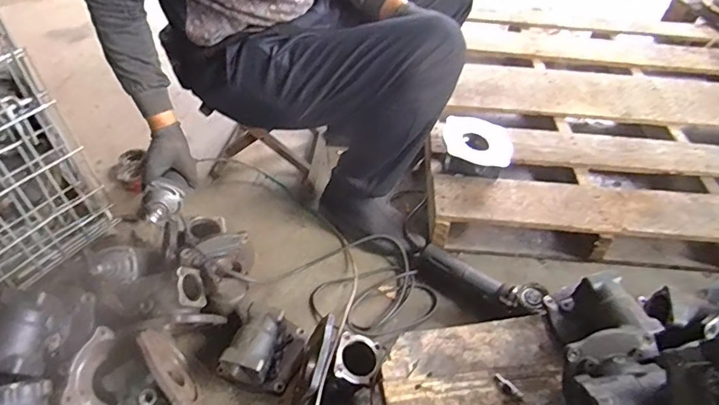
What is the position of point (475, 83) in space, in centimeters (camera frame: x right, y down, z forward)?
(34.7, -35.8, 147.3)

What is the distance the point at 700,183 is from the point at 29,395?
1.561m

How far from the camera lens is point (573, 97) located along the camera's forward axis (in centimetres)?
148.6

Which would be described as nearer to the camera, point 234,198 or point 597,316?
point 597,316

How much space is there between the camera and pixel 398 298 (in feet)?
3.488

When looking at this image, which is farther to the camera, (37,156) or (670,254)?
(670,254)

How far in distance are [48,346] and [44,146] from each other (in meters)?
0.354

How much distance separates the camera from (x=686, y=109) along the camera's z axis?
4.961 feet

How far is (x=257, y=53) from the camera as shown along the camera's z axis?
932mm

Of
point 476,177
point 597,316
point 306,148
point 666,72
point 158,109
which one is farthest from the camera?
point 666,72

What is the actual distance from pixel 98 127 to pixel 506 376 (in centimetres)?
125.4

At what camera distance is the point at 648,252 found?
4.072ft

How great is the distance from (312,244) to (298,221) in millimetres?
81

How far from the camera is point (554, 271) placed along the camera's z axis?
3.809 feet

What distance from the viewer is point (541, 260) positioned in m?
1.177

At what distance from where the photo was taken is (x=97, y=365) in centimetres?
82.4

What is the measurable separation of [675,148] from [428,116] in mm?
826

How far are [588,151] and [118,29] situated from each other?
44.36 inches

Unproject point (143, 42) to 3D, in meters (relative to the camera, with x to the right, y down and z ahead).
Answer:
(-0.388, -0.287, 0.894)

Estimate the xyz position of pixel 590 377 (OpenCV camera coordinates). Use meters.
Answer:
(0.337, 0.256, 0.714)

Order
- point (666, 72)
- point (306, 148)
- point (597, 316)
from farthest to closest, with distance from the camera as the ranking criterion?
point (666, 72) → point (306, 148) → point (597, 316)

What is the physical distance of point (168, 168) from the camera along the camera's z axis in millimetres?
918

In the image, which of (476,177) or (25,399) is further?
(476,177)
